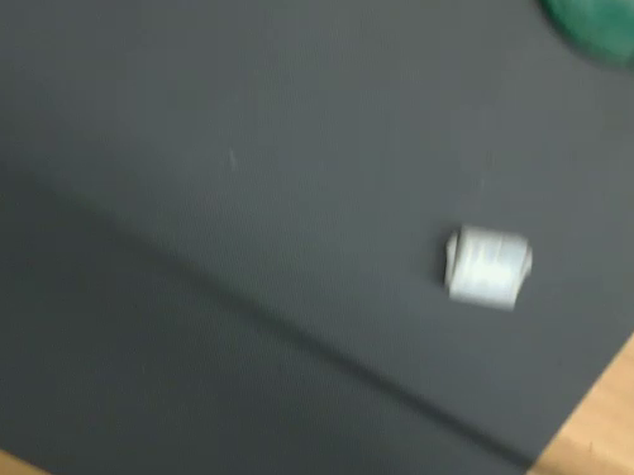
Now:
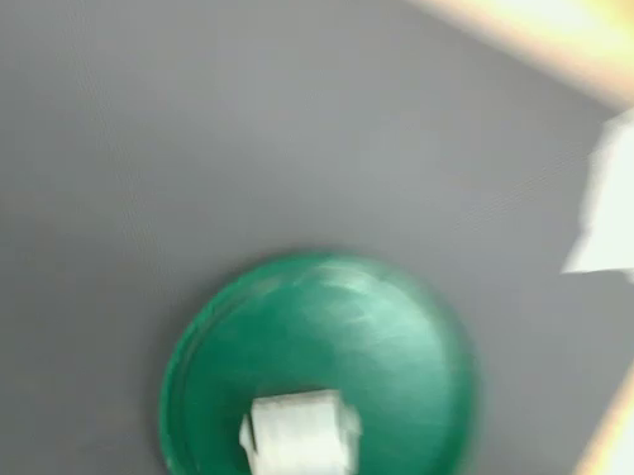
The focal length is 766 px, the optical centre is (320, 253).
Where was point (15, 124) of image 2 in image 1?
out of view
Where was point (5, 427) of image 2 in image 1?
out of view
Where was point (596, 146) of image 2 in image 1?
out of view
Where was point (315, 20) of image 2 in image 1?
out of view
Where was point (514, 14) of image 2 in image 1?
out of view
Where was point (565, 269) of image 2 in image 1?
out of view
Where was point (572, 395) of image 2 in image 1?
out of view
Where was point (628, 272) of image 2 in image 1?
out of view
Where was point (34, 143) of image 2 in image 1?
out of view
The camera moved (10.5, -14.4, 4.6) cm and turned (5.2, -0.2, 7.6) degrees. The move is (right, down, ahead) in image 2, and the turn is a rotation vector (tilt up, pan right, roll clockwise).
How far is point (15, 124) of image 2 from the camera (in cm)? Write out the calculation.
Same point in image 1: out of view, so can't triangulate
Depth by eye ≈ 21.4 cm
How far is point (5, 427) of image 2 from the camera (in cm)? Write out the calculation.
Same point in image 1: out of view, so can't triangulate
Depth by eye ≈ 22.9 cm
